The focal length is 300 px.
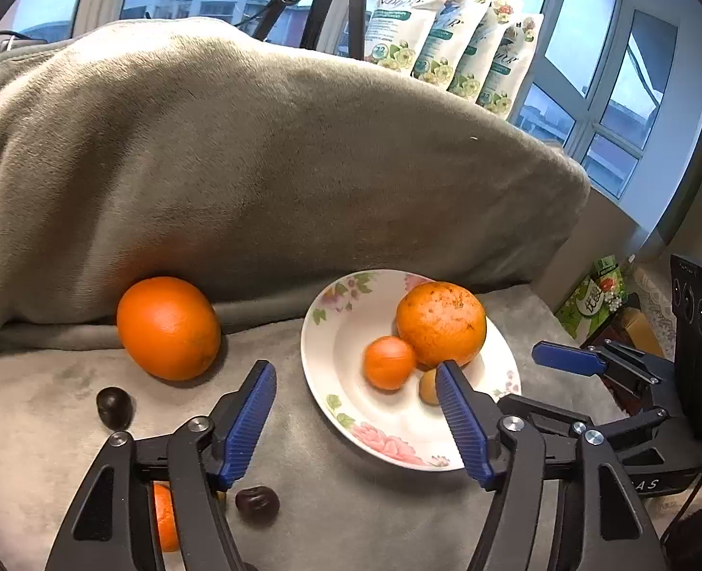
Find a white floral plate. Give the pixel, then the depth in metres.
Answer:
(343,334), 0.221 metres

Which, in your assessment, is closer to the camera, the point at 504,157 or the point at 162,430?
the point at 162,430

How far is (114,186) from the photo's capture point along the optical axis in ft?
0.376

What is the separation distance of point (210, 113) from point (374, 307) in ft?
0.629

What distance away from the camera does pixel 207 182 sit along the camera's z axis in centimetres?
13.1

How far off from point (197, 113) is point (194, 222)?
5.9 centimetres

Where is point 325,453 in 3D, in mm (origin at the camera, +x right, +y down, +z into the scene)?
(-16, 105, 164)

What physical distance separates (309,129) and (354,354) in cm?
15.7

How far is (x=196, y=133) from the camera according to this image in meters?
0.116

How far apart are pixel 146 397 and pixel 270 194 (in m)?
0.153

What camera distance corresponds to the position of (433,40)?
281 millimetres

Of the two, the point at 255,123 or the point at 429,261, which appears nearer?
the point at 255,123

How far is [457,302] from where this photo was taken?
0.209 metres

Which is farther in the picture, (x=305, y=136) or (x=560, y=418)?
(x=305, y=136)

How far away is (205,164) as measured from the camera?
0.414 feet

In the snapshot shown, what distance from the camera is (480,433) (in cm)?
7.1

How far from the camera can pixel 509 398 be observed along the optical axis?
0.130 meters

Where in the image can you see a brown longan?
(428, 387)

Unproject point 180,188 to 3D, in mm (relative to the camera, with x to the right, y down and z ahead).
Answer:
(-88, -50, 128)

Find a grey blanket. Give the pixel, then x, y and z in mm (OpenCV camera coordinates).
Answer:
(266, 160), at (-43, -63, 137)

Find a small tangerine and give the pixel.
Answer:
(390, 363)
